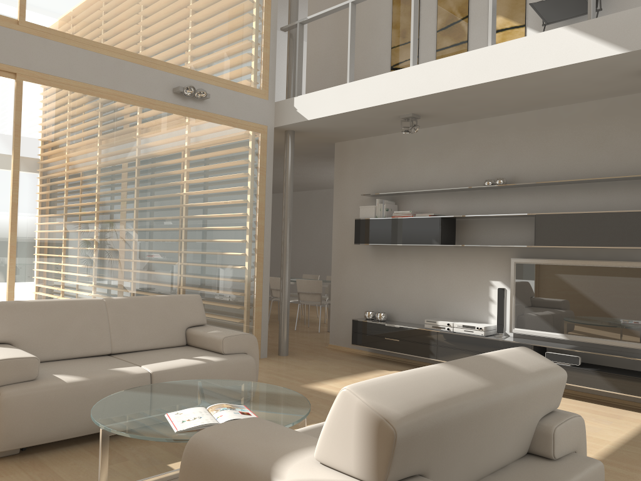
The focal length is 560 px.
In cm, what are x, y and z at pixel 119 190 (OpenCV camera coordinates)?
(-189, -47, 520)

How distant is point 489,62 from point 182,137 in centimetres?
304

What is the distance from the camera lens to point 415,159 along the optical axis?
6432mm

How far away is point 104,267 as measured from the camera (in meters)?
5.10

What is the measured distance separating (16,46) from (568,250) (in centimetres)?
514

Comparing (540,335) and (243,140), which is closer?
(540,335)

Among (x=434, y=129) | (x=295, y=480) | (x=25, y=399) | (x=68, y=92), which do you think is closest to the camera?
(x=295, y=480)

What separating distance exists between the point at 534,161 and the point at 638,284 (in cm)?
149

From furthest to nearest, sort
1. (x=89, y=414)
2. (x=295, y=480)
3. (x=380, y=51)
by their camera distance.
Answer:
(x=380, y=51) → (x=89, y=414) → (x=295, y=480)

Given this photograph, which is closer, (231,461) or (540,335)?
(231,461)

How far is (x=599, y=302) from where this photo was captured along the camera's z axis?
489 centimetres

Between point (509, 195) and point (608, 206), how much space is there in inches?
37.4

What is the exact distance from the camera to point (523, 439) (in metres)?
2.21

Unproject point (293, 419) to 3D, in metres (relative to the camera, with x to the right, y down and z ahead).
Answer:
(-0.14, 0.93, 2.90)

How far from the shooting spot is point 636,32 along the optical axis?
384cm

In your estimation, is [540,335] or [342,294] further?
[342,294]

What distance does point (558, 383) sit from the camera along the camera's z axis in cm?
234

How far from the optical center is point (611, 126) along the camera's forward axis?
496cm

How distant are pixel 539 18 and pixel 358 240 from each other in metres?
3.00

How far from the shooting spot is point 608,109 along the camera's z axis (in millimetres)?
4979

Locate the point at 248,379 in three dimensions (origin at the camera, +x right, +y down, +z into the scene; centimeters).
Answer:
(-56, 108, 432)

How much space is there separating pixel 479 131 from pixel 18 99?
4.37 metres

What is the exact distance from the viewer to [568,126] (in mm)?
5225
